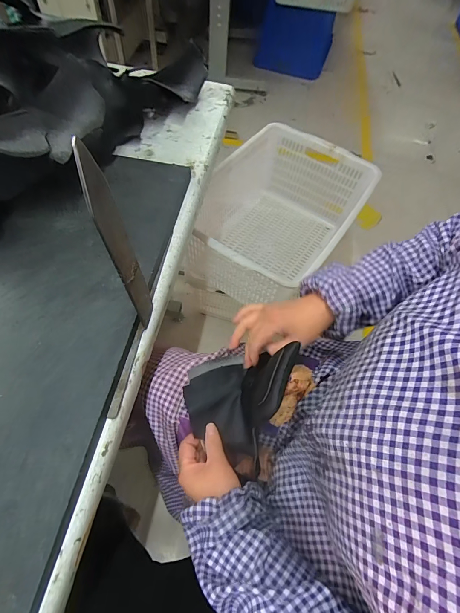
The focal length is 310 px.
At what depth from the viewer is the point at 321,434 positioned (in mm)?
280

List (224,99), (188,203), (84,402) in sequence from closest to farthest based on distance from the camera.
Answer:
(84,402) → (188,203) → (224,99)

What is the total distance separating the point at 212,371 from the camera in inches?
18.12

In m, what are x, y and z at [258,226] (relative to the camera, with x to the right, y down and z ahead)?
(0.102, -0.294, 1.162)

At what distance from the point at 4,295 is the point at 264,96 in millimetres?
2316

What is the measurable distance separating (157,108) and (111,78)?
157mm

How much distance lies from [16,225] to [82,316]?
0.626 feet

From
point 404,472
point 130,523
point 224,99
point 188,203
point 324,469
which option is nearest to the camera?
point 404,472

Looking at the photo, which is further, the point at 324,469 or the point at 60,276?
the point at 60,276

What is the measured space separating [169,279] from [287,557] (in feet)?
1.179

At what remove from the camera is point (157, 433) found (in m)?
0.466

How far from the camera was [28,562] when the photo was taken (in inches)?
9.95

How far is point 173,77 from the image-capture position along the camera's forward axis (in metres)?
0.629

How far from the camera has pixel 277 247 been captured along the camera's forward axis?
3.621ft

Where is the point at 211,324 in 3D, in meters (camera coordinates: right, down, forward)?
(-0.077, 0.074, 1.222)

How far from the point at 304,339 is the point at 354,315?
0.234 ft

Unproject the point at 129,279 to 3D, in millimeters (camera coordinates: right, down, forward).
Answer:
(-107, -28, 321)

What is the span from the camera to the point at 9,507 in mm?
270

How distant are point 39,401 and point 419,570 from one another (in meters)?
0.350

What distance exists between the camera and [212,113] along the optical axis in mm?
658

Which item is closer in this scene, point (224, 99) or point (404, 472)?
point (404, 472)

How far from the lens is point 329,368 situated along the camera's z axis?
44.8 centimetres

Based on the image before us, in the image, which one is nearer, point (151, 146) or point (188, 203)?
point (188, 203)
